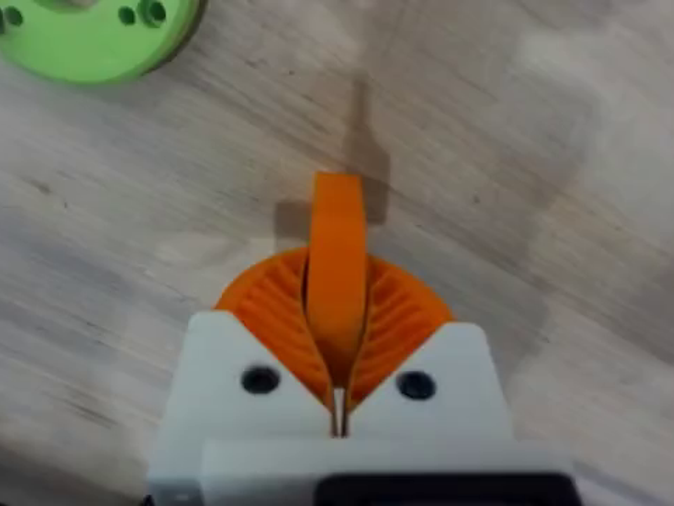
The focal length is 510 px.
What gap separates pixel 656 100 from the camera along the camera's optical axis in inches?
8.06

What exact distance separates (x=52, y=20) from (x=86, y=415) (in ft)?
0.71

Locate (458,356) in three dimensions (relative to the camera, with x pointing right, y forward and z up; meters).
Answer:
(0.036, 0.152, -0.030)

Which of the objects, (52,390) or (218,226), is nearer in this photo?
(218,226)

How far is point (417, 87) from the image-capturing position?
0.20 meters

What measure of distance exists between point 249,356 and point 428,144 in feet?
0.39

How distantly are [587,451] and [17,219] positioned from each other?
0.33 m

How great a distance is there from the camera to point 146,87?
20.5 centimetres

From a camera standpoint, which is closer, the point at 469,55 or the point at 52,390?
the point at 469,55

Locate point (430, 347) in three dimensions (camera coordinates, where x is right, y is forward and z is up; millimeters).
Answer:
(28, 155, -28)

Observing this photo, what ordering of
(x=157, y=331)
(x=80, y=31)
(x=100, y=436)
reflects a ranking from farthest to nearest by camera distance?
(x=100, y=436), (x=157, y=331), (x=80, y=31)

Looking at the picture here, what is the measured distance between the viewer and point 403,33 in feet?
0.64

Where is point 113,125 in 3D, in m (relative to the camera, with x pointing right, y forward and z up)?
(-0.094, 0.213, 0.053)

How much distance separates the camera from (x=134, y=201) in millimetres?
229

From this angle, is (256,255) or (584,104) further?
(256,255)

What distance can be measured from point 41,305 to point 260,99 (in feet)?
0.52

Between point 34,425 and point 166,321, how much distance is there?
0.390ft

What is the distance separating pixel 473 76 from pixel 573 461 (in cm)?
23.6

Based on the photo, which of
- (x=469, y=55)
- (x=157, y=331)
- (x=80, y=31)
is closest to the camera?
(x=80, y=31)

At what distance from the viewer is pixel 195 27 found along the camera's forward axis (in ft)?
0.63

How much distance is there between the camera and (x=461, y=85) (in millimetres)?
203

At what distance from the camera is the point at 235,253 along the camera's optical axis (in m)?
0.24

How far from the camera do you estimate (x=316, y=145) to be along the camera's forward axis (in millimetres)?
216
